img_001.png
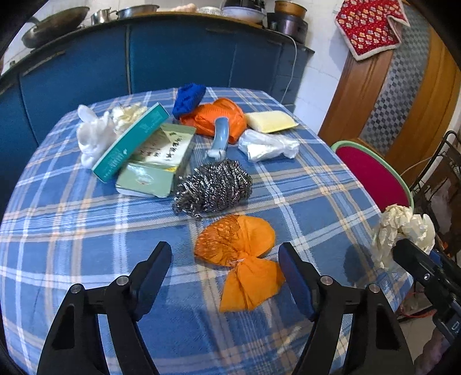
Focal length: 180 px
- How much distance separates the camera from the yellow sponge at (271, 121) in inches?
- 10.1 in
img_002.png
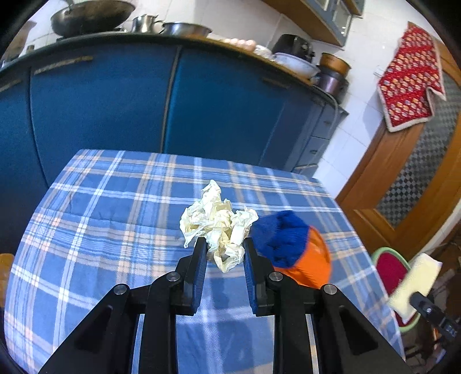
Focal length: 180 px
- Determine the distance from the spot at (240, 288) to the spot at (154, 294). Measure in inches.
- 5.0 in
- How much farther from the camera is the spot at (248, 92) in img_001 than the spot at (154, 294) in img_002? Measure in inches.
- 13.3 in
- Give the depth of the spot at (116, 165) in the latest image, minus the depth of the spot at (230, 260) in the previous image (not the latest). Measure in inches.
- 5.7 in
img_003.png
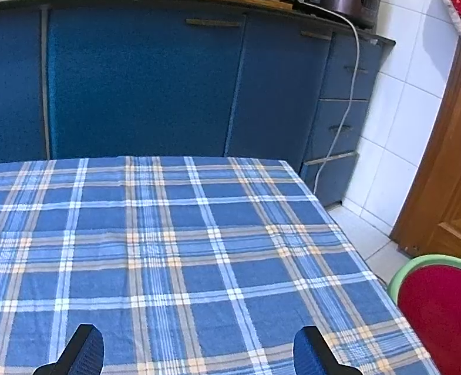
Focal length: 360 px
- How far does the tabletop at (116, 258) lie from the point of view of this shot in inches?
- 12.9 in
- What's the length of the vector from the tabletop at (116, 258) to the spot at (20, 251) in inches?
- 4.0 in
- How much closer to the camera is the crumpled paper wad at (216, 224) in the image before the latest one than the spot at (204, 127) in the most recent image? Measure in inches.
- 30.5 in
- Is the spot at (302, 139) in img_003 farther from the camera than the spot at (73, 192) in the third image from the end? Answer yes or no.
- Yes
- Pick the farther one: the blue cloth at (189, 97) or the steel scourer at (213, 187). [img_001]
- The blue cloth
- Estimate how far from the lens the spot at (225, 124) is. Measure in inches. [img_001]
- 8.2 in
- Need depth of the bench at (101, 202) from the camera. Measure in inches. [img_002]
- 7.8 in
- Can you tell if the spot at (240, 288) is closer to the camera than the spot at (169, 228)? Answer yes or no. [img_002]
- Yes
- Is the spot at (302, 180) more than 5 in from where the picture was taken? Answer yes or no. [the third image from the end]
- Yes
